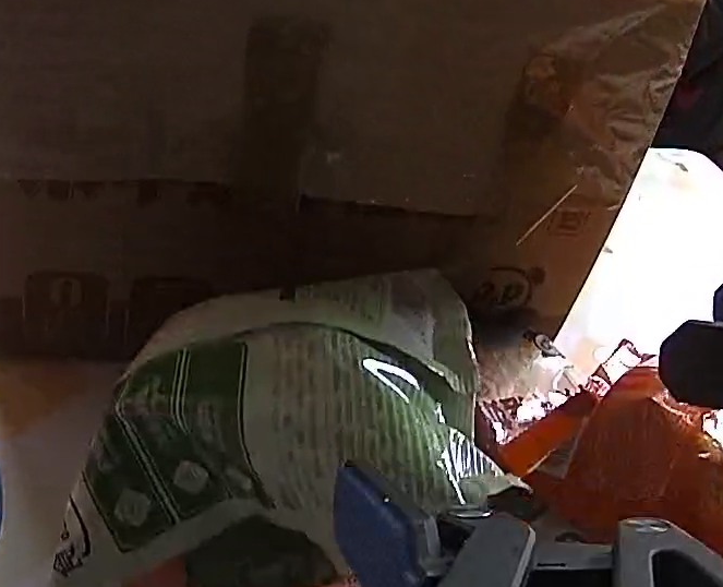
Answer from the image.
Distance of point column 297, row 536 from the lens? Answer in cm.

24.3 cm.

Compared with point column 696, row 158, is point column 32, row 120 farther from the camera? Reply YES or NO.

NO.

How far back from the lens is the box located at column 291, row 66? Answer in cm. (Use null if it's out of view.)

28.6 cm.

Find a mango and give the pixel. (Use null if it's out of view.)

null

